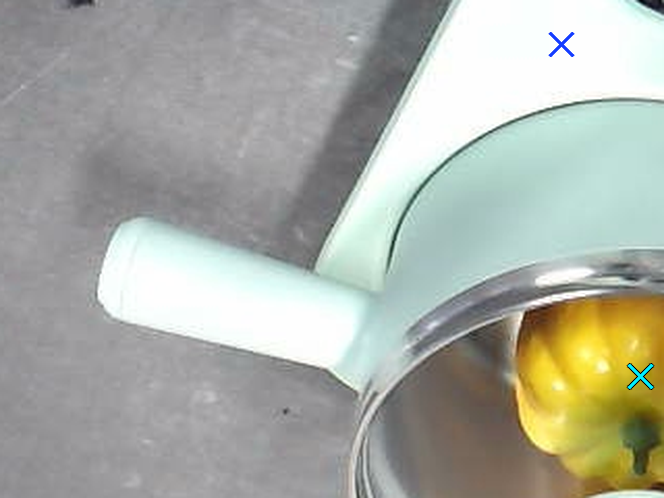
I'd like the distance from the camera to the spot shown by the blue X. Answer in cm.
Roughly 28 cm.
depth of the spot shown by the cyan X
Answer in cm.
Somewhere near 28 cm.
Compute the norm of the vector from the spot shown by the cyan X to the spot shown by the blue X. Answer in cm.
About 10 cm.
